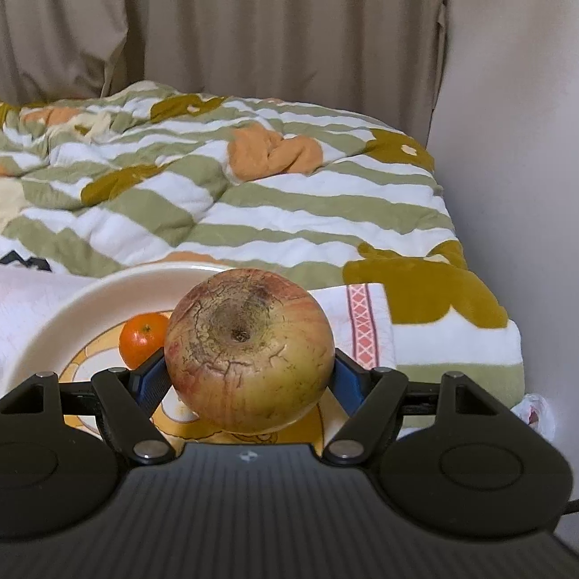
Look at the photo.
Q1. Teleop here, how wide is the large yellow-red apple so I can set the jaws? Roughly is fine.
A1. about 6 centimeters

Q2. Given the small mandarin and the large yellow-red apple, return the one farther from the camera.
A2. the small mandarin

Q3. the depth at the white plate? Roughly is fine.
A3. about 19 centimeters

